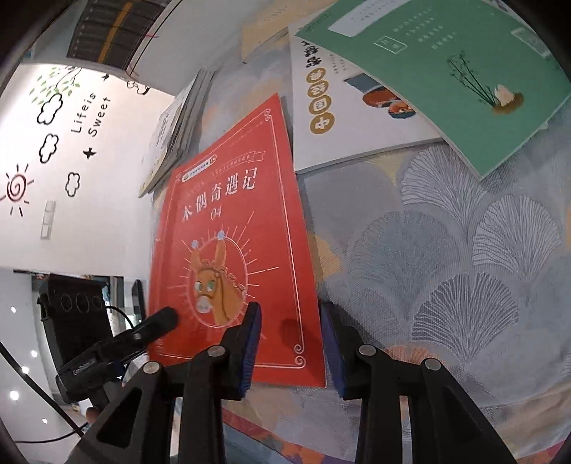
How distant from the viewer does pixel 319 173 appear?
0.13m

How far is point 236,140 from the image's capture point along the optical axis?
0.18 metres

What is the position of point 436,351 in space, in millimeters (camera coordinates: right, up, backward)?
(71, -48, -80)

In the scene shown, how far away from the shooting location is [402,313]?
0.09 metres

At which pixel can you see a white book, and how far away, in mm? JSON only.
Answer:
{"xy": [328, 106], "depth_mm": 129}

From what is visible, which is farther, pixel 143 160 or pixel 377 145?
pixel 143 160

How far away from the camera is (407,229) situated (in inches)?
3.80

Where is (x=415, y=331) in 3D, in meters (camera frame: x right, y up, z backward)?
(0.062, -0.038, -0.089)

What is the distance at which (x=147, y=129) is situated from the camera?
4.273 feet

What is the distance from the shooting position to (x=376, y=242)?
0.11m

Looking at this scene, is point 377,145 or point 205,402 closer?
point 205,402

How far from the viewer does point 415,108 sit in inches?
3.60

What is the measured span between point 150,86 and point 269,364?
69.7 centimetres

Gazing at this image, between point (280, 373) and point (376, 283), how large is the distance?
83 mm

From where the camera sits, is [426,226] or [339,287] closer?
[426,226]

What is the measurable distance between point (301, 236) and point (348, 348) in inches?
2.90

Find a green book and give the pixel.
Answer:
(445, 71)

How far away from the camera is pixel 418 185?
9.3cm

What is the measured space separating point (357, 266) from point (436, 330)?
0.175 ft
